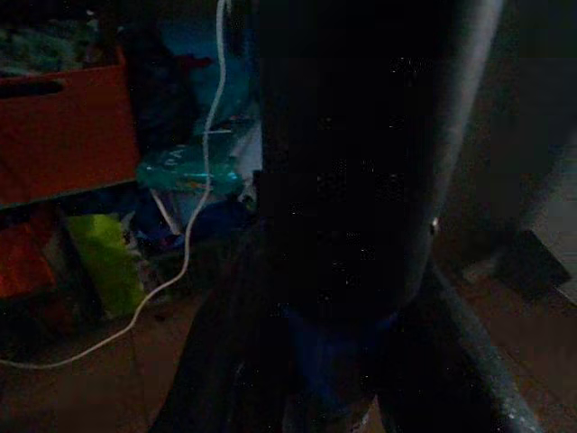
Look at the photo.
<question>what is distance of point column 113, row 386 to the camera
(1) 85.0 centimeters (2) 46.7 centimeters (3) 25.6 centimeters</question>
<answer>(1) 85.0 centimeters</answer>
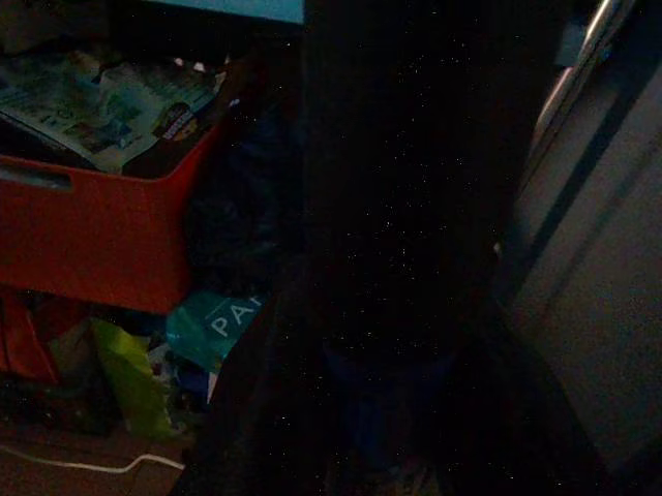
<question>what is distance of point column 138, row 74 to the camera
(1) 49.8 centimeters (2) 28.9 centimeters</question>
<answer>(1) 49.8 centimeters</answer>
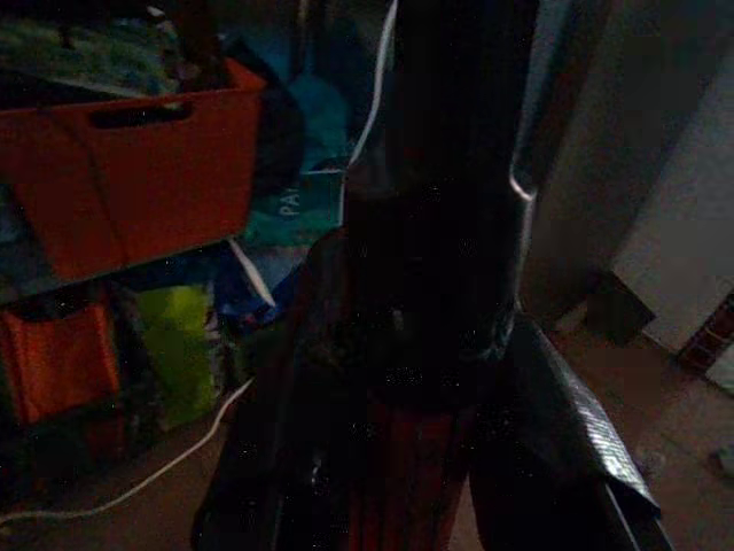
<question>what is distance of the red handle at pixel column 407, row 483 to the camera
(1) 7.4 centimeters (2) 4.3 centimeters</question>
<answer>(1) 7.4 centimeters</answer>
